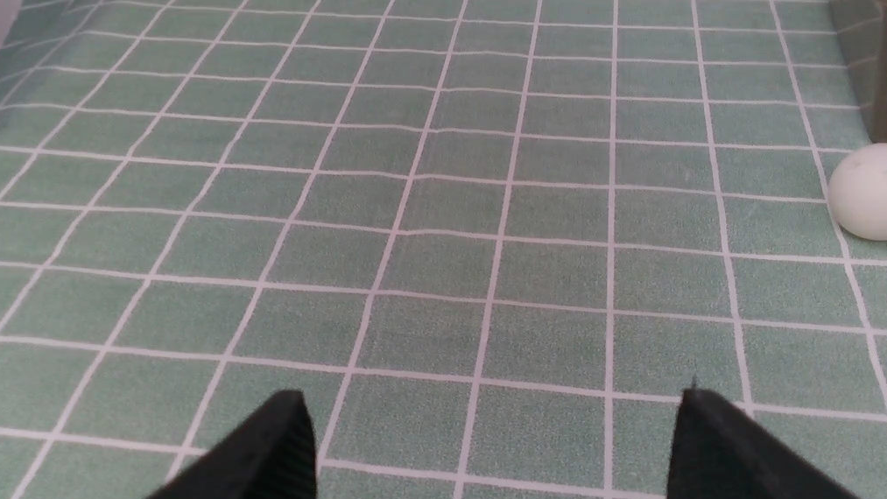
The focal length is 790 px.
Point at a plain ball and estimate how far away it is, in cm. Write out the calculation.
Location: (883, 179)
Opposite edges: (882, 143), (882, 240)
Size in pixels = 240 - 143 = 97 px
Real size: about 4.0 cm
Distance = focal length * real size / size in pixels = 790 * 4.0 / 97 = 32.6 cm
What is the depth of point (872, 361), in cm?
28.5
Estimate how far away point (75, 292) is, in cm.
32.0
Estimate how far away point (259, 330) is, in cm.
30.3
